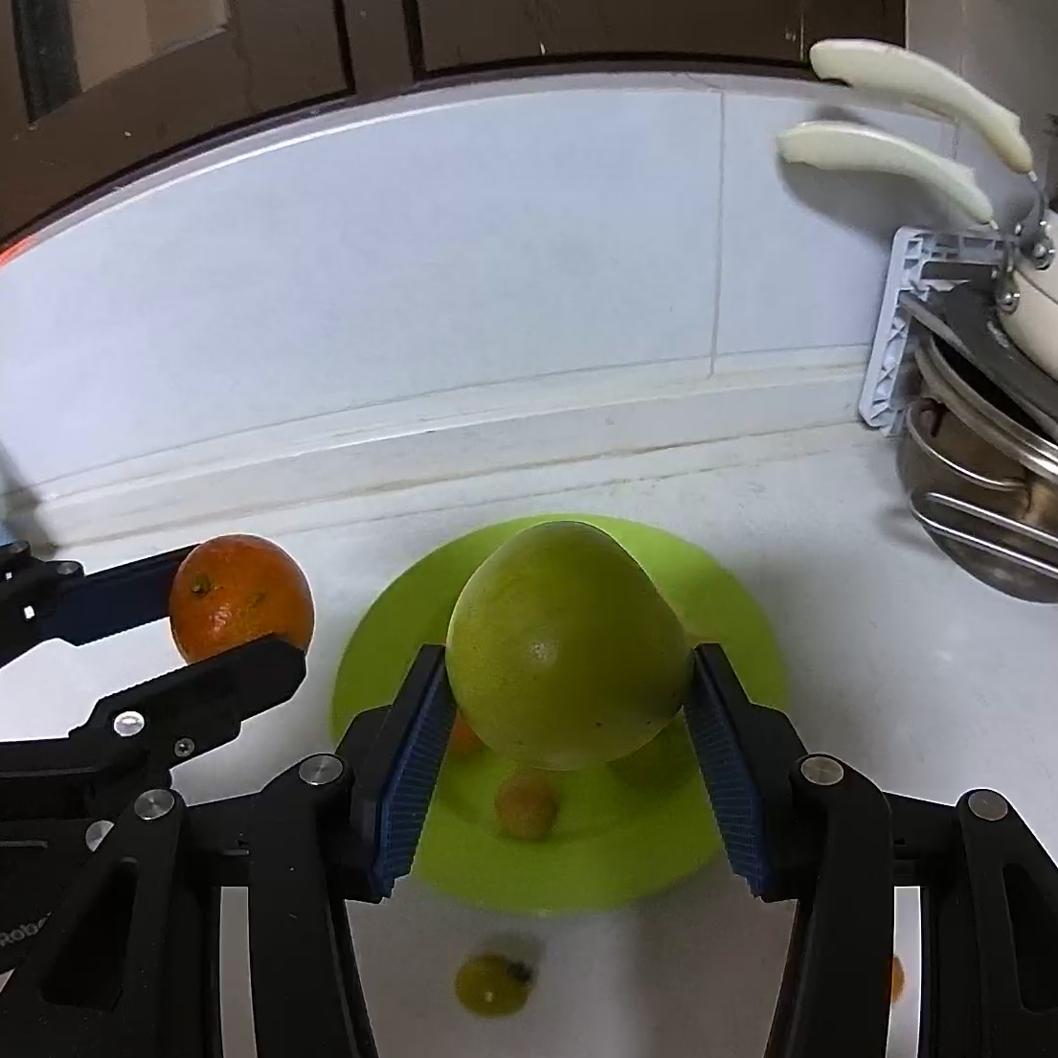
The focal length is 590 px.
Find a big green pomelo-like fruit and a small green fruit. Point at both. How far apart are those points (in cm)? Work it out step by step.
Big green pomelo-like fruit: at (569, 648), depth ≈ 9.5 cm
Small green fruit: at (492, 983), depth ≈ 16.4 cm
Offset across the image ≈ 16.0 cm
Depth offset = 16.4 - 9.5 = 6.9 cm
Total distance = √(offset across the image² + depth offset²) = √(16.0² + 6.9²) = 17.4 cm
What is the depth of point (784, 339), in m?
0.396
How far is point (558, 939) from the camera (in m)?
0.195
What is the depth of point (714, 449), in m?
0.422
